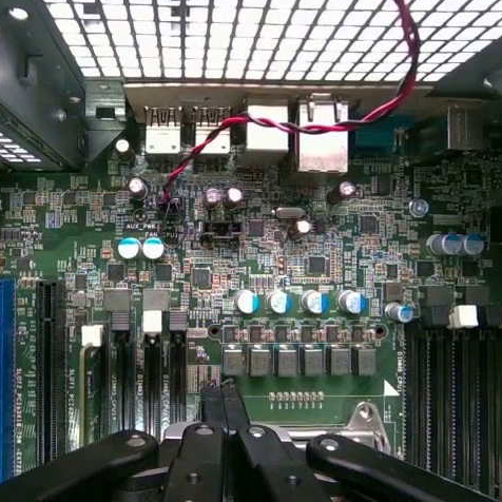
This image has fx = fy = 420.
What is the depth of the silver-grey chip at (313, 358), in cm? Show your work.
Actual size ≈ 1.1 cm
Opposite edges: (313, 348), (313, 375)
Size in the image = 375 − 348 = 27 px
Distance from the camera = focal length × actual size / size in the image = 420 × 1.1 / 27 = 17.1 cm
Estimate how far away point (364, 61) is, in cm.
11.8
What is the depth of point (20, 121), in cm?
11.1
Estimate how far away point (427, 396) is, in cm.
16.2
